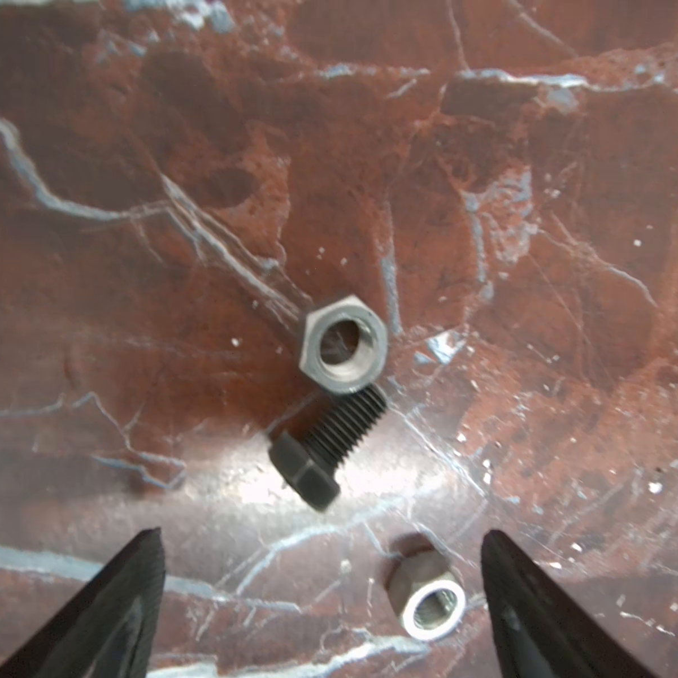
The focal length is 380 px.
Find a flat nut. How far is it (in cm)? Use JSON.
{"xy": [343, 343], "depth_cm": 11.5}
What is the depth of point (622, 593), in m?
0.173
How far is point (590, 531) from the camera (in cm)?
15.8
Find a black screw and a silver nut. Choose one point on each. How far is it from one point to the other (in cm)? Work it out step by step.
Black screw: at (324, 452), depth ≈ 10.4 cm
Silver nut: at (426, 599), depth ≈ 13.7 cm
Gap in the image plane ≈ 6.9 cm
Depth gap = 13.7 − 10.4 = 3.3 cm
Distance = √(gap in the image plane² + depth gap²) = √(6.9² + 3.3²) = 7.6 cm
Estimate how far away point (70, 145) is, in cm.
8.8
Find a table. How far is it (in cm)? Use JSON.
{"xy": [21, 175], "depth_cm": 8.7}
